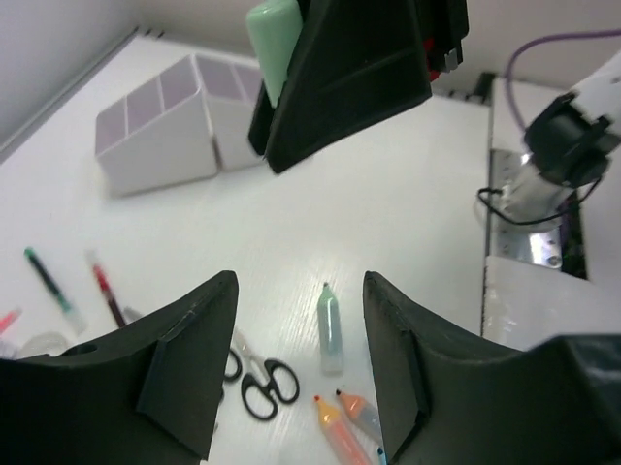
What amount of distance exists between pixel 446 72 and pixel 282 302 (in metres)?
0.328

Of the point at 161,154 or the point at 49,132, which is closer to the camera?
the point at 161,154

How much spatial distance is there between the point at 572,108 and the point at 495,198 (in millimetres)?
161

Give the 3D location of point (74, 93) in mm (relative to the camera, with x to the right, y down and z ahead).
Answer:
(-413, -249, 648)

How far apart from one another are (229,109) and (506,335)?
42.0cm

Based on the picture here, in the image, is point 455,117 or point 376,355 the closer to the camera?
point 376,355

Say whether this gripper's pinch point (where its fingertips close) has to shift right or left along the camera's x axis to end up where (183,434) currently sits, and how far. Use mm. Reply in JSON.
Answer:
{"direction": "left", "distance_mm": 25}

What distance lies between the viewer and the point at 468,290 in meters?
0.459

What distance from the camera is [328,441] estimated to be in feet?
1.188

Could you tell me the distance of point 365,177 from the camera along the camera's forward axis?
0.555 meters

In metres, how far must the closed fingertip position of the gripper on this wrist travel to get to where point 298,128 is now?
0.063

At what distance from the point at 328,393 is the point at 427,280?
0.596 ft

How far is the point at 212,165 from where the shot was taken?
20.73 inches

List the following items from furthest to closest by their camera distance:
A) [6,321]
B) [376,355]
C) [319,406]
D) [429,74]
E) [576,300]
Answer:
1. [576,300]
2. [6,321]
3. [319,406]
4. [429,74]
5. [376,355]

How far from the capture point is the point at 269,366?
1.302 feet

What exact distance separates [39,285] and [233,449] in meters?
0.300

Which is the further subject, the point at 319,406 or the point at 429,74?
the point at 319,406

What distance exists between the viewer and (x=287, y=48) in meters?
0.153

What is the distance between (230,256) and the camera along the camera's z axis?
47.5 cm

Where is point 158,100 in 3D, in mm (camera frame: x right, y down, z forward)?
(-194, -172, 472)

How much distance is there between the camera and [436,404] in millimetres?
62

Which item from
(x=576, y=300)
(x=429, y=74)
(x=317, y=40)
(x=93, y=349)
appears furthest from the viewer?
(x=576, y=300)

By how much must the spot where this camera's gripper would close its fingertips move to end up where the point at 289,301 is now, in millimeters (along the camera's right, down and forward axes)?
(-22, 59, 294)

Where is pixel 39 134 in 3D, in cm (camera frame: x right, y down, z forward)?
(-43.0, -16.2, 58.7)

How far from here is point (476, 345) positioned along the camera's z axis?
0.246 feet

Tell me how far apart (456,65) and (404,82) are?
25 mm

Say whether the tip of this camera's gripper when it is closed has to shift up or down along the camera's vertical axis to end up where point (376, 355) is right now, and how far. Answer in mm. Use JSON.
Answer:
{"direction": "down", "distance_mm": 20}
